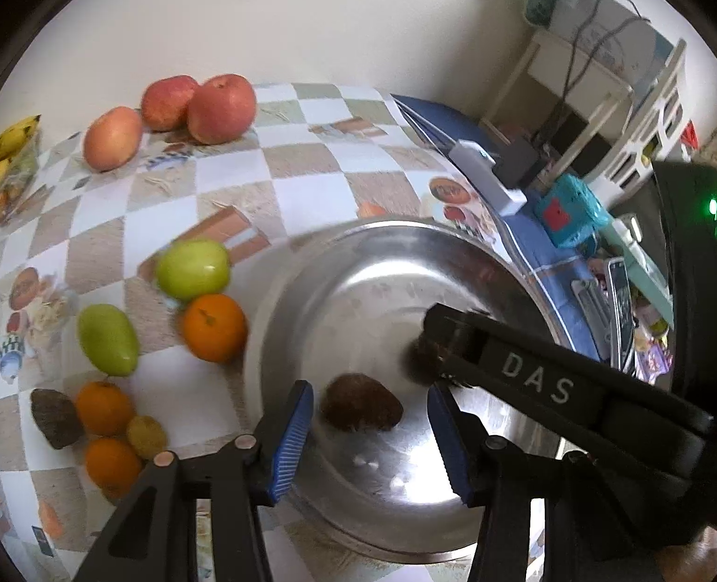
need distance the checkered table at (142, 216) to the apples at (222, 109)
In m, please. about 0.128 meters
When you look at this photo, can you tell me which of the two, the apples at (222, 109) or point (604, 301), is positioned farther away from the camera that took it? point (604, 301)
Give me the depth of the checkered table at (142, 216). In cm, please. about 18.6 centimeters
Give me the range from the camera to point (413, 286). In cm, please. about 22.6 centimeters
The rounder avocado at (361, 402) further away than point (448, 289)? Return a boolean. false
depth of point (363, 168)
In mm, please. about 270 millimeters
